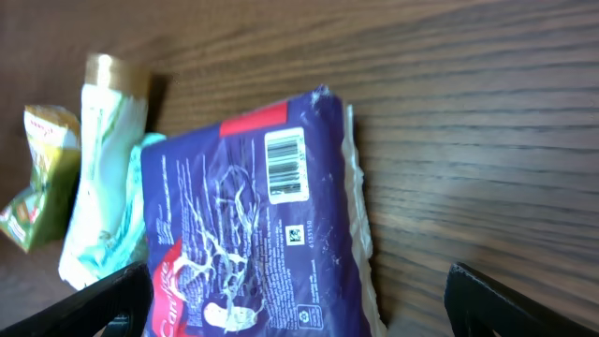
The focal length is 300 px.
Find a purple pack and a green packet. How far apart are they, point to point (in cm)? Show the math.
Purple pack: pixel (258, 230), depth ≈ 13.7 cm
Green packet: pixel (36, 214), depth ≈ 27.7 cm
Difference in the image plane ≈ 22.4 cm
Depth difference = 27.7 - 13.7 = 14.0 cm
Distance = √(difference in the image plane² + depth difference²) = √(22.4² + 14.0²) = 26.4 cm
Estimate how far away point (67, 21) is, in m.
0.377
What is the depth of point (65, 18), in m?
0.382
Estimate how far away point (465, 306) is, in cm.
8.3
